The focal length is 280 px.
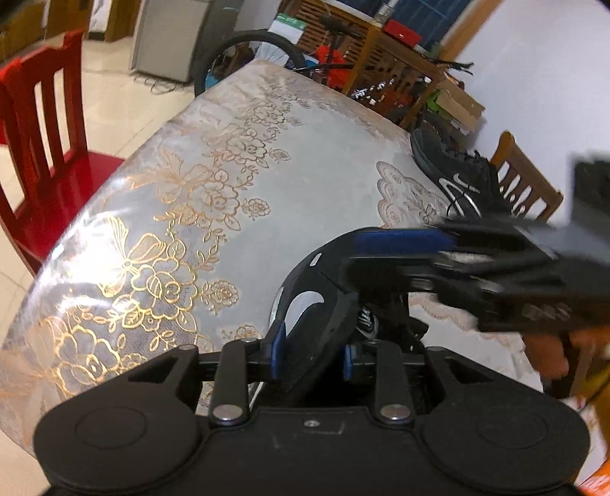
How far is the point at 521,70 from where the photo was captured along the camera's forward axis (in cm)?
116.9

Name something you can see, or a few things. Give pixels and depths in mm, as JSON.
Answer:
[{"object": "bicycle wheel", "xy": [244, 57], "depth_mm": 1401}, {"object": "wooden chair", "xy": [522, 179], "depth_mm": 765}, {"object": "table", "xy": [305, 179], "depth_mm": 369}]

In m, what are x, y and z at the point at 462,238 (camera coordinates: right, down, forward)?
(0.084, -0.013, 0.143)

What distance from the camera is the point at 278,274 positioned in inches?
10.75

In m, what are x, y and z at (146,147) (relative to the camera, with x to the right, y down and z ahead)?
(-0.199, -0.137, 0.281)

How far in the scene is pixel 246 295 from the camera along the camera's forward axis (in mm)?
246

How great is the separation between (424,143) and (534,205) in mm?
674

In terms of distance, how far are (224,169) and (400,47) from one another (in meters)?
1.073

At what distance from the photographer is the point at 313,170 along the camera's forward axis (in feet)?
1.272

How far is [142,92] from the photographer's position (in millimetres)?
1380

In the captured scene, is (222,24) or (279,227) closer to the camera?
(279,227)

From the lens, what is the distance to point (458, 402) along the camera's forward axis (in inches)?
2.37

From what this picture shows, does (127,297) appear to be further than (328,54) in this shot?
No

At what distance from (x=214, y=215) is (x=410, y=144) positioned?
48.9 cm

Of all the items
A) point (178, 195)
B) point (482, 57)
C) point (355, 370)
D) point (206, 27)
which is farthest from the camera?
point (482, 57)

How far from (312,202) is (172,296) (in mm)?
205

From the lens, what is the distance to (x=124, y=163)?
25.5 centimetres

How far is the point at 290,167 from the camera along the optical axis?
1.211ft
